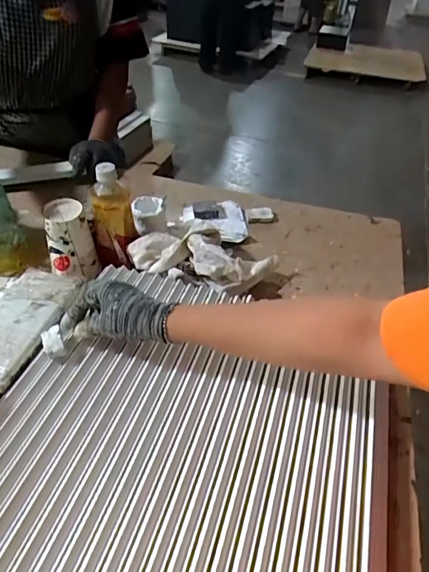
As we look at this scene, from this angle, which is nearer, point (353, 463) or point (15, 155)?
point (353, 463)

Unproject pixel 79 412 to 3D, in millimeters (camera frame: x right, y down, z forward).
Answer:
(-170, 159, 534)

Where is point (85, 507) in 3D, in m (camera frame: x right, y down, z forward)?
(-0.148, 0.254, 0.489)

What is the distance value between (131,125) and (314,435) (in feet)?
7.697

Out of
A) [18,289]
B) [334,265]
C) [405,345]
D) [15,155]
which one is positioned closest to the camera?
[405,345]

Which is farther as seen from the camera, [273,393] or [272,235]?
[272,235]

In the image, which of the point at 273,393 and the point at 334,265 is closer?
the point at 273,393

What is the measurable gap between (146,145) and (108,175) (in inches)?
87.19

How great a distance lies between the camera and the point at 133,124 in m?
2.486

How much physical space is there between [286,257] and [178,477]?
441 mm

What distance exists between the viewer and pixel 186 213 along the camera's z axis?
34.71 inches

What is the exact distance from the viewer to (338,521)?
48.8 centimetres

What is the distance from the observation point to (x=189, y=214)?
876 millimetres

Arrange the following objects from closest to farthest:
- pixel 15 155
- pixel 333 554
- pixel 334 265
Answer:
pixel 333 554 < pixel 334 265 < pixel 15 155

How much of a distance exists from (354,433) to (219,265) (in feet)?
1.014

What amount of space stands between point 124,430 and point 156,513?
0.102 meters

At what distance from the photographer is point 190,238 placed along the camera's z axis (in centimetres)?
69.3

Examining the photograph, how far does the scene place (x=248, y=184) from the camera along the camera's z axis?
2567 millimetres

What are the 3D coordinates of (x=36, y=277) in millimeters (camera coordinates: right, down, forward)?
(-272, -13, 651)

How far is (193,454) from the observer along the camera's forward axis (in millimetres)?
532

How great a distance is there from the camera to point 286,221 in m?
0.880

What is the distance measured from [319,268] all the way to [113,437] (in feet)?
1.493

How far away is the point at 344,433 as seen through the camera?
1.670 ft
